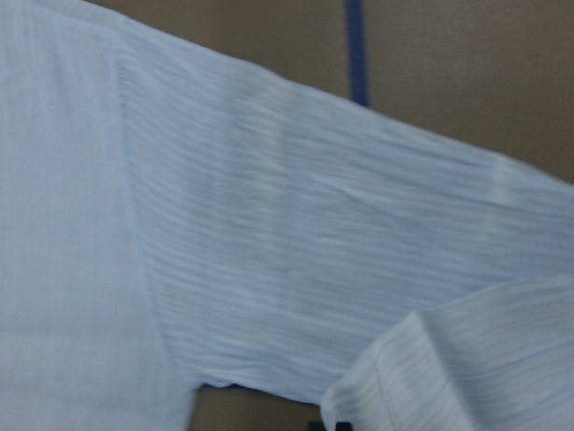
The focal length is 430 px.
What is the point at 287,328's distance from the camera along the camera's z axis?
241mm

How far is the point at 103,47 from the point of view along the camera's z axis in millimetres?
268

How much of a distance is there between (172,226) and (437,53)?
173 millimetres

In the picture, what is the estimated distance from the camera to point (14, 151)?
280 mm

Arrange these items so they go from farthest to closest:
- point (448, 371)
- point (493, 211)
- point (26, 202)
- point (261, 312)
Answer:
1. point (26, 202)
2. point (261, 312)
3. point (493, 211)
4. point (448, 371)

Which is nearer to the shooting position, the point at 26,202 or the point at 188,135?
the point at 188,135

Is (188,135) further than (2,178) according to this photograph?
No

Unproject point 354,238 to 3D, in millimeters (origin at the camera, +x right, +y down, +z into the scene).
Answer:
(37, 12, 234)

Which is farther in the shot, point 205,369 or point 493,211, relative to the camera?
point 205,369

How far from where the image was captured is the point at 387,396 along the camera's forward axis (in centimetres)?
18.5

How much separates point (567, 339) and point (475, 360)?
47 millimetres

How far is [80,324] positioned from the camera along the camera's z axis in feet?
0.85

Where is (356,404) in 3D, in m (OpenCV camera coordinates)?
(0.029, 0.079, 0.181)

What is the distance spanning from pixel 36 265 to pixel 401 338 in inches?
8.81

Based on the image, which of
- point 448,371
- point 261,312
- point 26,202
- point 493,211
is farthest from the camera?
point 26,202

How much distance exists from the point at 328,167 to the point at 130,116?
0.12 meters

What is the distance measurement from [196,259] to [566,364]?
0.20m

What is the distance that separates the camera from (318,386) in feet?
0.78

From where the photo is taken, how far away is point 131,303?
250 mm

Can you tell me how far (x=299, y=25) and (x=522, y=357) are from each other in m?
0.21

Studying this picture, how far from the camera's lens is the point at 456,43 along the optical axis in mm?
225

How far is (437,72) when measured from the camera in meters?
0.23

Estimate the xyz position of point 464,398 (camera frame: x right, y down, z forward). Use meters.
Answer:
(0.082, 0.084, 0.198)
